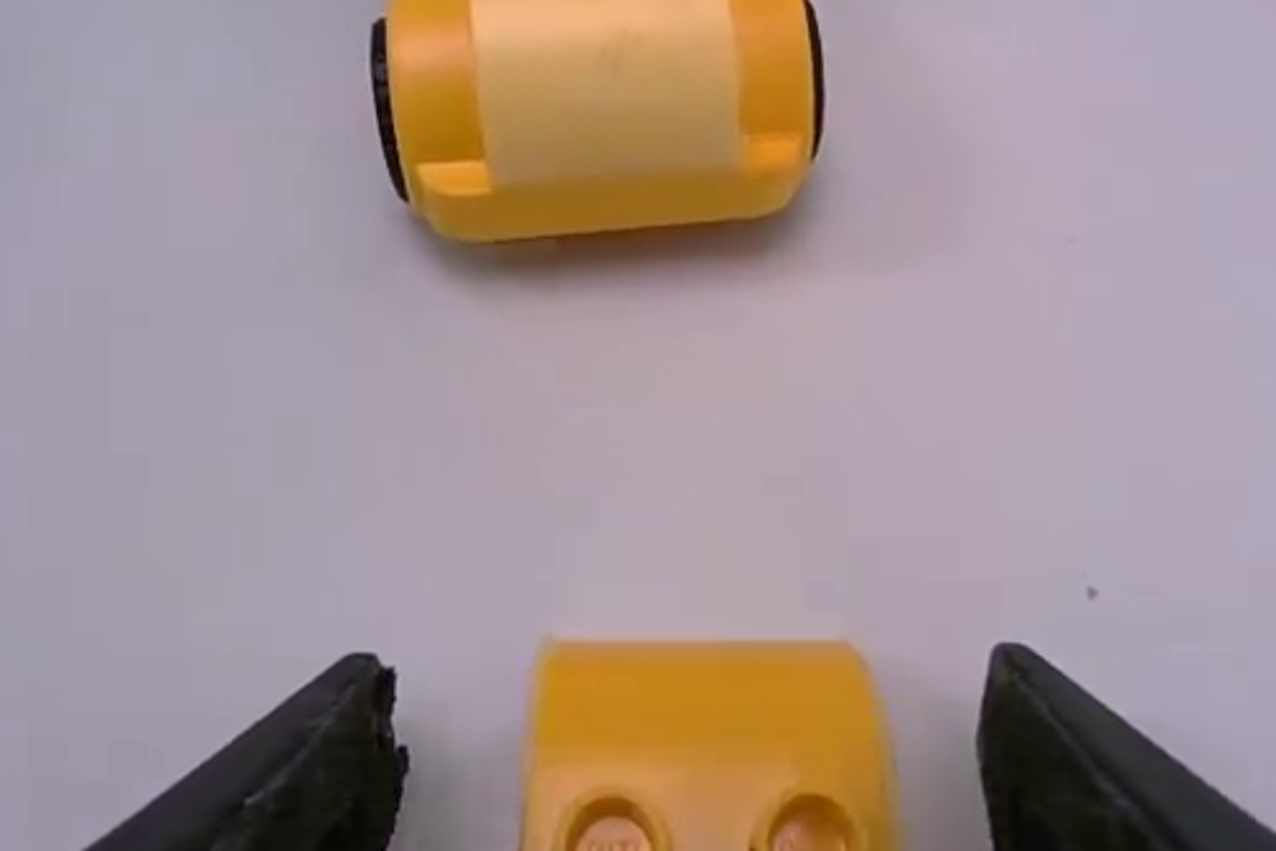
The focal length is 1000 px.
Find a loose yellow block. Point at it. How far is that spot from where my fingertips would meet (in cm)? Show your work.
Where the fingertips would meet: at (689, 707), depth ≈ 9.5 cm
Loose yellow block: at (712, 735), depth ≈ 8.5 cm
Ahead = object depth − fingertip depth = 8.5 − 9.5 = -1.0 cm
Right of the fingertips ≈ 0.2 cm
Down from the fingertips ≈ -0.1 cm
Distance = √(ahead² + right² + down²) = √((-1.0)² + 0.2² + (-0.1)²) = 1.0 cm
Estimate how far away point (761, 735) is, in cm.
8.5
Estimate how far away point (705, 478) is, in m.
0.125
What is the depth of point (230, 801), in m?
0.065
